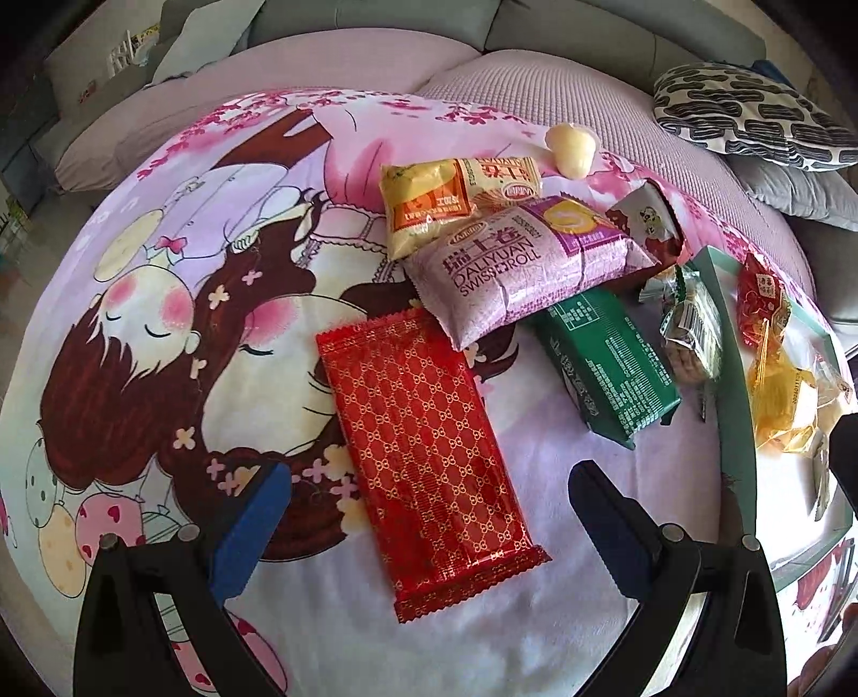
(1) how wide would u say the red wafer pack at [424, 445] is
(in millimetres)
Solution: 56 millimetres
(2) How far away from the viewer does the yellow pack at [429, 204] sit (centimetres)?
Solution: 14.5 centimetres
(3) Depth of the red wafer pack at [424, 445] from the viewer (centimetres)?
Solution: 12.4 centimetres
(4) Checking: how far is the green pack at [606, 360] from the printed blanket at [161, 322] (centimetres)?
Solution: 22.5 centimetres
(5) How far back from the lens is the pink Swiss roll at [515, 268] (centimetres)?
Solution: 11.5 centimetres
